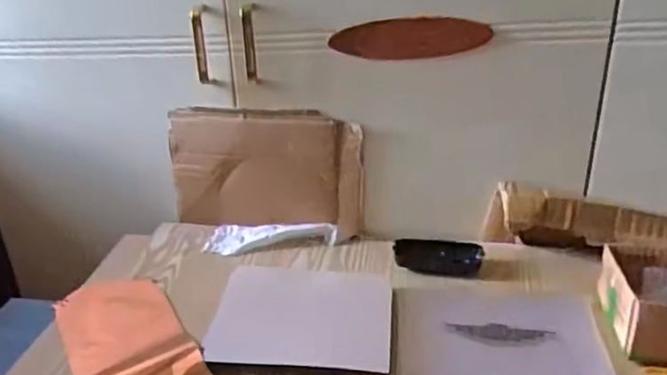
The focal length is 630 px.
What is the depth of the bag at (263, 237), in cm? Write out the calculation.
Edge pixels: (207, 241), (338, 237)
Real size ≈ 18.3 cm
Apparent size = sqrt((338 - 207)^2 + (241 - 237)^2) = 131 px
Distance = focal length * real size / apparent size = 630 * 18.3 / 131 = 88.0 cm
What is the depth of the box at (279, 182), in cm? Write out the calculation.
Edge pixels: (171, 169), (365, 174)
Real size ≈ 27.5 cm
Apparent size = sqrt((365 - 171)^2 + (174 - 169)^2) = 194 px
Distance = focal length * real size / apparent size = 630 * 27.5 / 194 = 89.3 cm
